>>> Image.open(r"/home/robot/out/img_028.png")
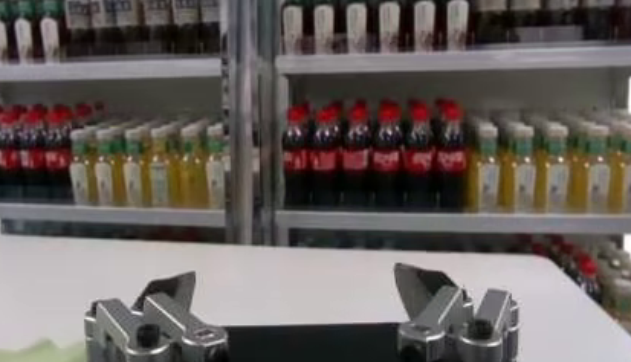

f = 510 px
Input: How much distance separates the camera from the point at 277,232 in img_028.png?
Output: 1.20m
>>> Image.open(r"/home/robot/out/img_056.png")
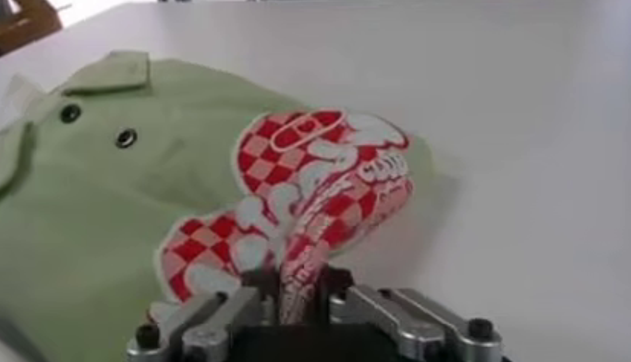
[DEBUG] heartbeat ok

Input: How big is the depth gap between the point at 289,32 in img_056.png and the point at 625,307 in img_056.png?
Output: 0.32m
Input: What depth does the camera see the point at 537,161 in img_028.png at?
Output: 1.13m
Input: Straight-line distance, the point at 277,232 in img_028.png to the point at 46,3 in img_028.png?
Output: 0.82m
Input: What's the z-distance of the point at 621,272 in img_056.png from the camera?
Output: 0.22m
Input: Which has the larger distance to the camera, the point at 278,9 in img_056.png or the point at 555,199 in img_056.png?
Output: The point at 278,9 in img_056.png
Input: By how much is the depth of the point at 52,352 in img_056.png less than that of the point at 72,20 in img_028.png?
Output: 1.02m
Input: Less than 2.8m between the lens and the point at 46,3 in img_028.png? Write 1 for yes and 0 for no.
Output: 1
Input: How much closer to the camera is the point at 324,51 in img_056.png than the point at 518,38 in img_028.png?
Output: 0.67m
